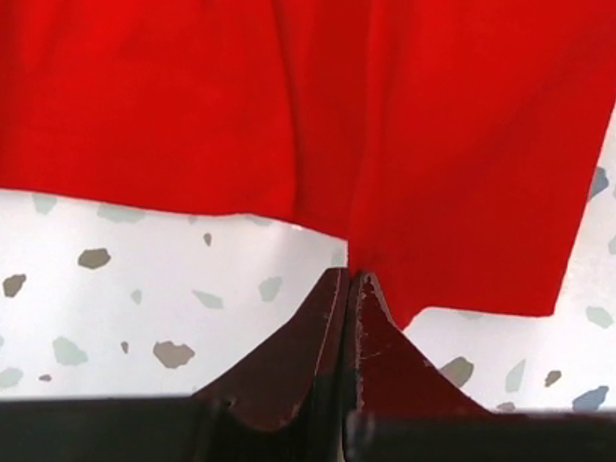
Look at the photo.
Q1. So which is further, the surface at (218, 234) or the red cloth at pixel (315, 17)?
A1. The surface at (218, 234).

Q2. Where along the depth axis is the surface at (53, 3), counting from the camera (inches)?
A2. Roughly 8.7in.

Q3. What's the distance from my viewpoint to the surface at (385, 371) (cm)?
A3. Roughly 8.5cm.

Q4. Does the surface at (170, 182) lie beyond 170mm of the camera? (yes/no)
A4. Yes.

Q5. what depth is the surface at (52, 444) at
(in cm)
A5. Roughly 3.5cm.

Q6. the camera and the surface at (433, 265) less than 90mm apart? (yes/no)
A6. No.

